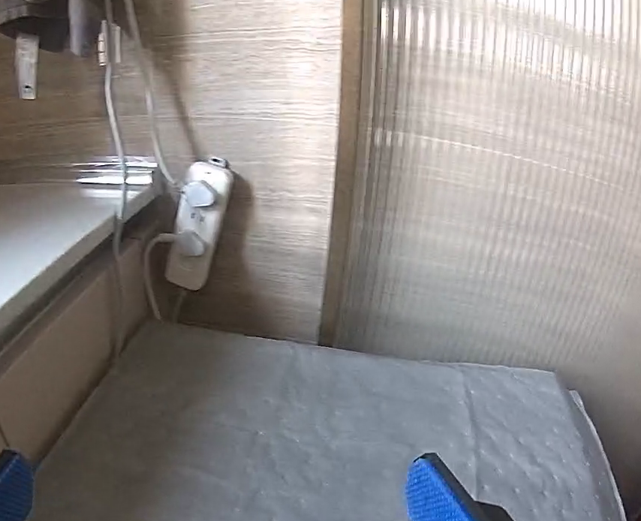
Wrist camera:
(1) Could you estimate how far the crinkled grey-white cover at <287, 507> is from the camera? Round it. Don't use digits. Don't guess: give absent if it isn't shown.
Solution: Thirty-three centimetres.
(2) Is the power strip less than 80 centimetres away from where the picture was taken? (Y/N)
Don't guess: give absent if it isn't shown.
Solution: Y.
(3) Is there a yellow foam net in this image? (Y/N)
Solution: N.
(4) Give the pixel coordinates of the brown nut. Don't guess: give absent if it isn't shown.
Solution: absent
